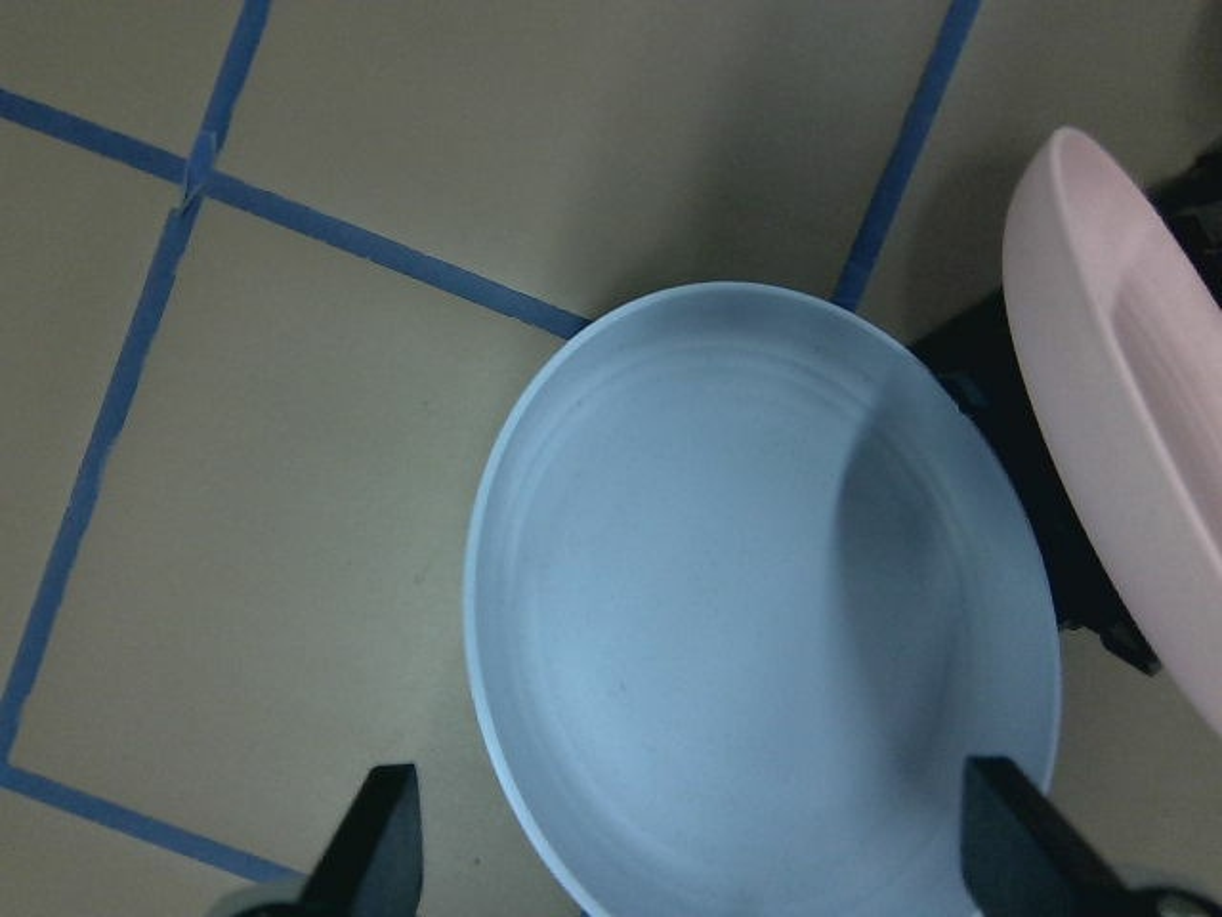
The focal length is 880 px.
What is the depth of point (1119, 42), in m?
0.313
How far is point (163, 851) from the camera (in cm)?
32.4
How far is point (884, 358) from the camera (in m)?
0.291
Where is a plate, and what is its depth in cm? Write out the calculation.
Location: (757, 591)
Edge pixels: (466, 599), (1049, 599)
Apparent size = 1049 - 466 = 583 px
Physical size ≈ 19.0 cm
Depth = focal length · physical size / apparent size = 880 · 19.0 / 583 = 28.7 cm
